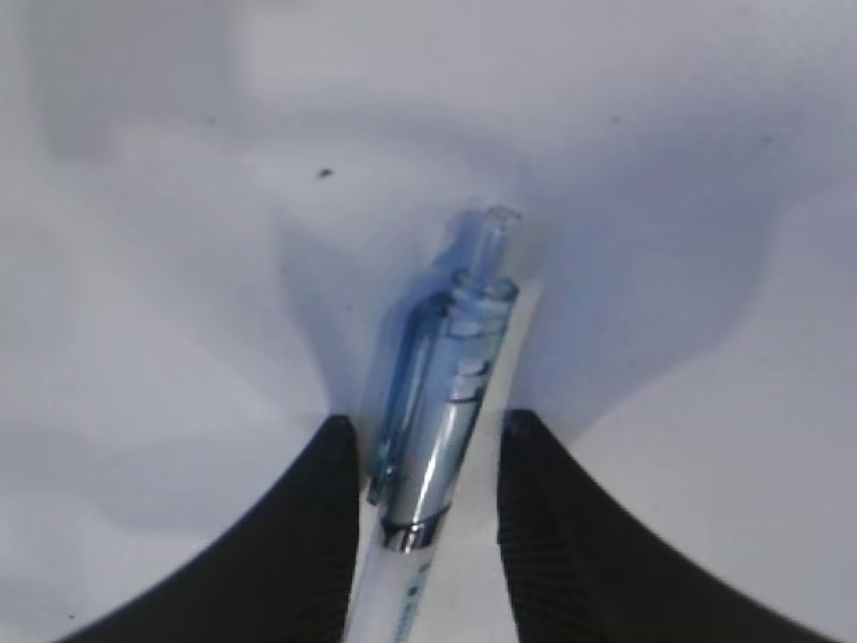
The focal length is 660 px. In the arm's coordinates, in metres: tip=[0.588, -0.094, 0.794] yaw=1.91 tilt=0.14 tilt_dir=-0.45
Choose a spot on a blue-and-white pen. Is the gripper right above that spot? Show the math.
Blue-and-white pen: pixel (457, 328)
Where the gripper would land: (424, 433)
Offset right in the image ~ 0.006 m
Offset up in the image ~ 0.028 m
Image right, in the arm's axes = (cos(yaw), sin(yaw)) = (cos(1.91), sin(1.91)) = (-0.333, 0.943)
Image up, in the arm's axes = (-sin(yaw), cos(yaw)) = (-0.943, -0.333)
Move = offset right * image right + offset up * image up = 0.006 * (-0.333, 0.943) + 0.028 * (-0.943, -0.333) = (-0.028, -0.004) m
Goal = tip + move = (0.588, -0.094) + (-0.028, -0.004) = (0.560, -0.098) m
Distance to move = sqrt((-0.028)**2 + (-0.004)**2) = 0.028 m
Lined up (within 0.02 m)? 0.028 >= 0.02, so no
